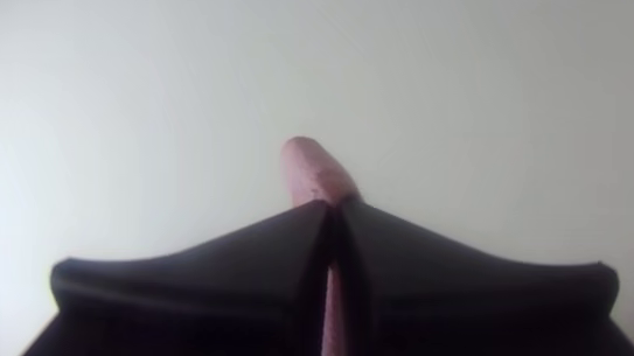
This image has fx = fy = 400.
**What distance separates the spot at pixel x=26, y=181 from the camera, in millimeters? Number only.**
719

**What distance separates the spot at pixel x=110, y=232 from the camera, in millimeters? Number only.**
694

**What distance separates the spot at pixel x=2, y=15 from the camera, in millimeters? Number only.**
689

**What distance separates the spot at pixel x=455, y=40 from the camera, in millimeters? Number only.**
580

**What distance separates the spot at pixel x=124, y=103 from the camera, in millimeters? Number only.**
661

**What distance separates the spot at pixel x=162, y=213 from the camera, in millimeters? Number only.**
672

